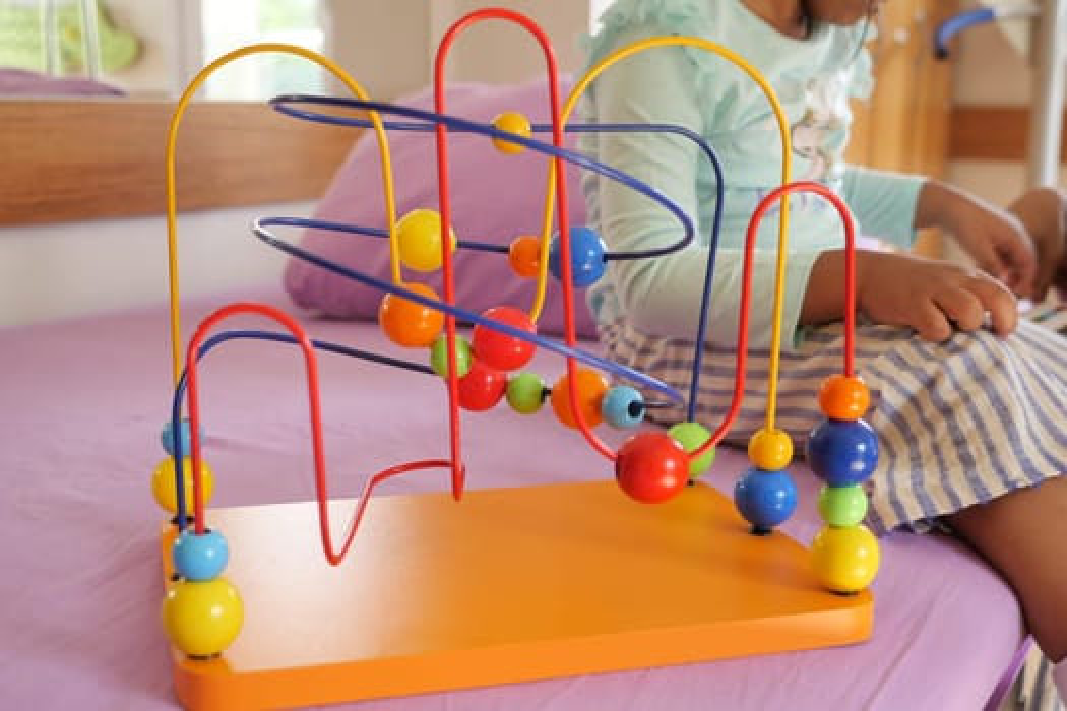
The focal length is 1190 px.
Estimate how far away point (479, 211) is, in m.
1.233
